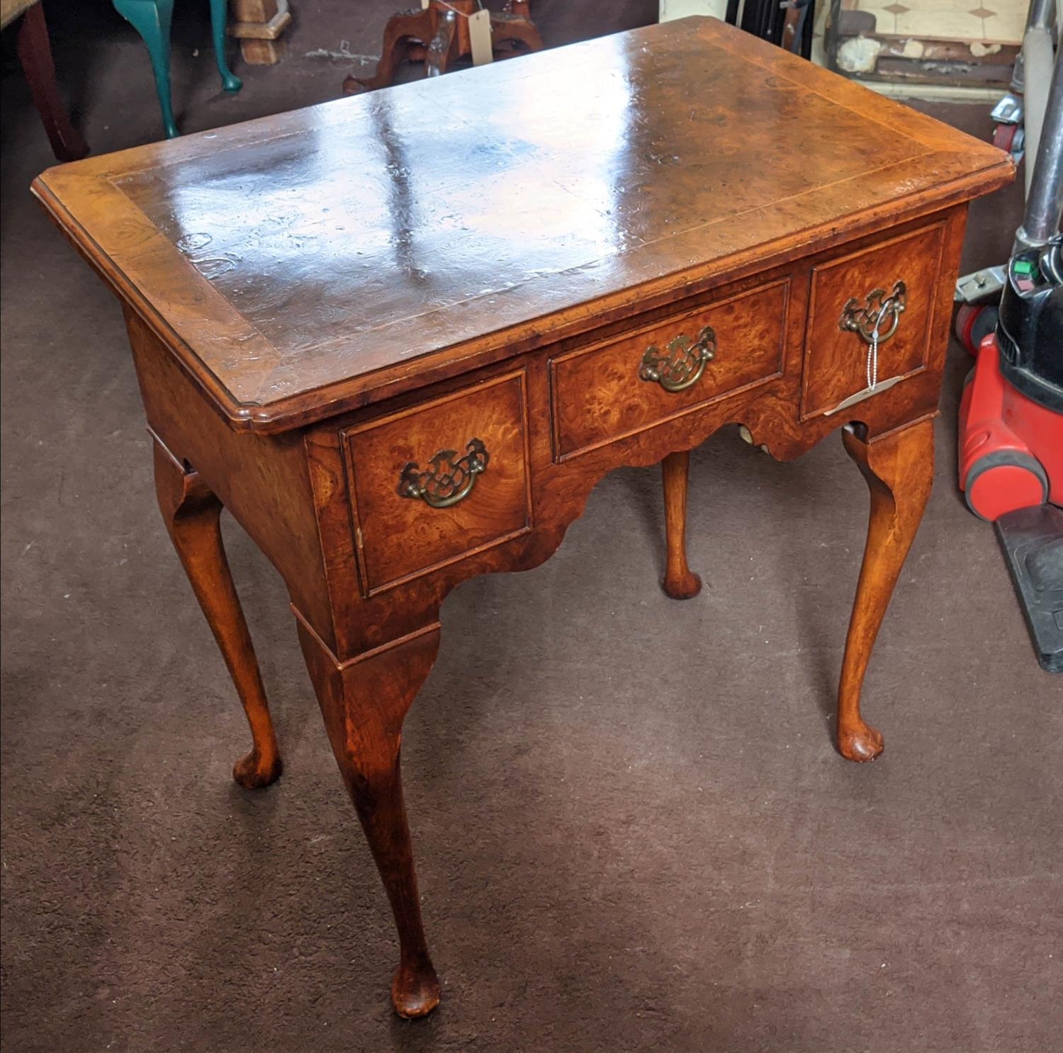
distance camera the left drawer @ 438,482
171.6 centimeters

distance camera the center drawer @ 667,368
180.3 centimeters

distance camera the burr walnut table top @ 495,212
182.5 centimeters

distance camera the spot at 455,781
230.0 centimeters

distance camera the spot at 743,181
185.8 centimeters

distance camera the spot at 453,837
222.8 centimeters

